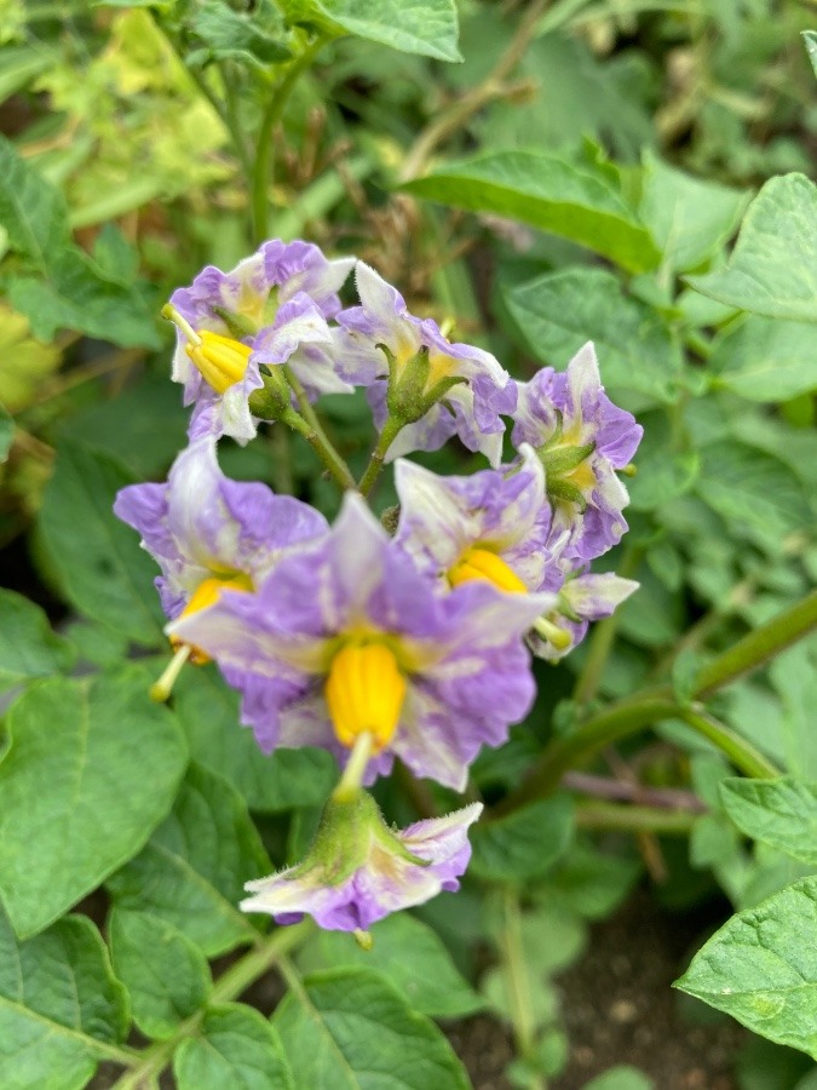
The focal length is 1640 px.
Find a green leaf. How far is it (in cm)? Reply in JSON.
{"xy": [546, 202], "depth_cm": 22.0}
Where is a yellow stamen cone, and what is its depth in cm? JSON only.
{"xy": [364, 693], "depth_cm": 15.8}
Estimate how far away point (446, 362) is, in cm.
18.6
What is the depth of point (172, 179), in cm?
29.6
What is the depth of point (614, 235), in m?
0.226
